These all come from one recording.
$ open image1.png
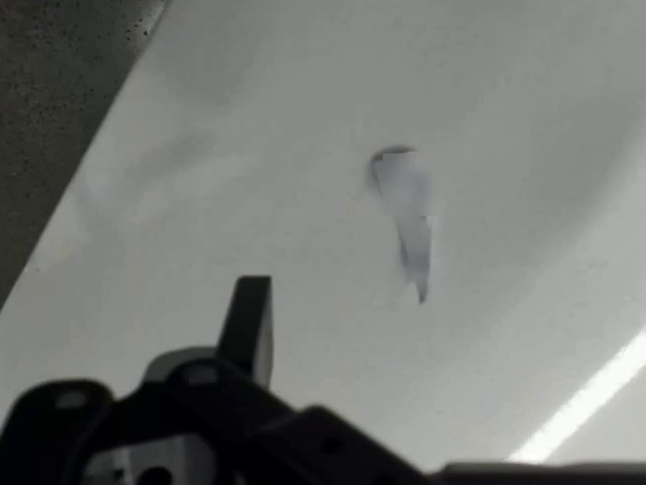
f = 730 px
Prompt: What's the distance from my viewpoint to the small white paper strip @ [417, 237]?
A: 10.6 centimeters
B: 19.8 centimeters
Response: B: 19.8 centimeters

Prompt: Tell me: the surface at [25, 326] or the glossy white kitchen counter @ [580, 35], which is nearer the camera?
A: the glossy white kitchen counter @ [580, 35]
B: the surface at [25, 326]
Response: A: the glossy white kitchen counter @ [580, 35]

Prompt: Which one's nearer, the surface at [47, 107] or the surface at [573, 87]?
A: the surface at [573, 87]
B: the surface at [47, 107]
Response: A: the surface at [573, 87]

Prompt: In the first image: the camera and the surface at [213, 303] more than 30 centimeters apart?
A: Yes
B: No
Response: B: No

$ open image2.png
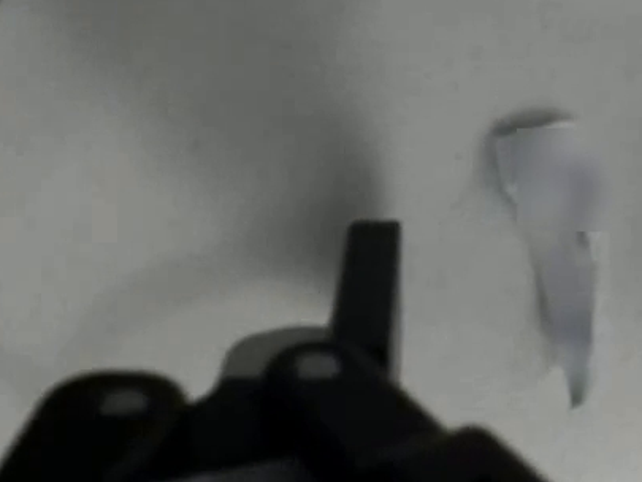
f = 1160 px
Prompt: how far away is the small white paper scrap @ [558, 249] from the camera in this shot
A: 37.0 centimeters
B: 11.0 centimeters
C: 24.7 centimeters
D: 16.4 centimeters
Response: D: 16.4 centimeters

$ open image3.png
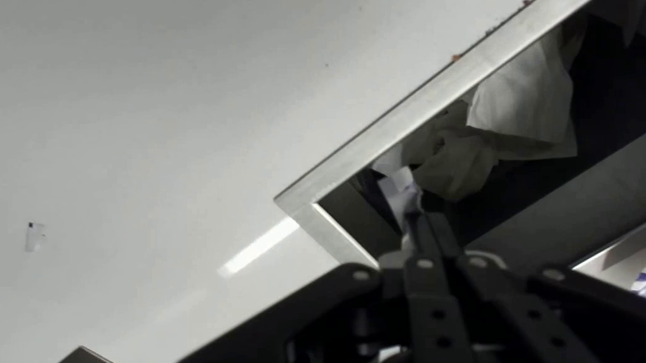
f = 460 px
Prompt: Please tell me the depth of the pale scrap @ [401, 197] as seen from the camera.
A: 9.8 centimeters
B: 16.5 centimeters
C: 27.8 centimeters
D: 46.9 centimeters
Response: B: 16.5 centimeters

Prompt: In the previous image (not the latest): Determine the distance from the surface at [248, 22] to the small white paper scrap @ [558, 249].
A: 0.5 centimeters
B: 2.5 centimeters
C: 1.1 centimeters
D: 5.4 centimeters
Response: D: 5.4 centimeters

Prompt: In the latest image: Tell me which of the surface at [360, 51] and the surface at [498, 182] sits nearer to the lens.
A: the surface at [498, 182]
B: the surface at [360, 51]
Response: B: the surface at [360, 51]

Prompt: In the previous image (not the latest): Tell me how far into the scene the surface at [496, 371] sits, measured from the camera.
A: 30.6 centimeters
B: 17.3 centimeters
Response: B: 17.3 centimeters

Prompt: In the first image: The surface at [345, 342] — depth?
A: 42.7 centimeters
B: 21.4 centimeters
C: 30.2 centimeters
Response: B: 21.4 centimeters

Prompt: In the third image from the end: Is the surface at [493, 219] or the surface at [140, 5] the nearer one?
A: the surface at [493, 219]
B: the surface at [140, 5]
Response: A: the surface at [493, 219]

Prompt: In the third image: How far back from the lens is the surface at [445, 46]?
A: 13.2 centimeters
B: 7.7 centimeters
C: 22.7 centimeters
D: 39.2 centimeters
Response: C: 22.7 centimeters

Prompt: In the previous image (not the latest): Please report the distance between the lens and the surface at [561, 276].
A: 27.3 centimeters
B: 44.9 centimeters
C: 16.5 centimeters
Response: C: 16.5 centimeters

